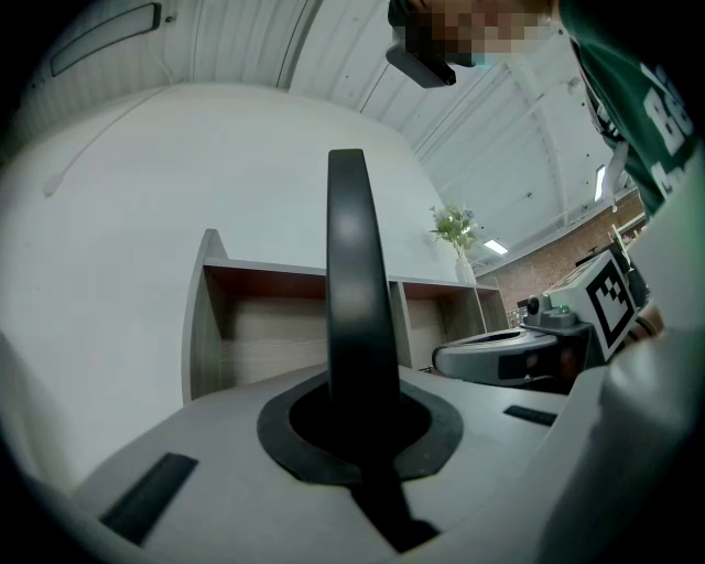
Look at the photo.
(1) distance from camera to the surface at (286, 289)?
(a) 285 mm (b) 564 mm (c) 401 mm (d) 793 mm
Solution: (a)
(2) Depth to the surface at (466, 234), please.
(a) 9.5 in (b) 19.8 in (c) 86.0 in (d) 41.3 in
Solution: (b)
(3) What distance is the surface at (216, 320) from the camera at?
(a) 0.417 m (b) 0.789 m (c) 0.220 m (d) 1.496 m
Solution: (c)
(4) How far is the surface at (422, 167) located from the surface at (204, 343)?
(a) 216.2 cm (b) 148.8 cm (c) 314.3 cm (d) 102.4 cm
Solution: (b)
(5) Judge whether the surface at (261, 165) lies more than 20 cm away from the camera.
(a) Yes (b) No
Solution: (a)
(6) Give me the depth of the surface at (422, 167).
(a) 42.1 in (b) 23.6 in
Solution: (a)
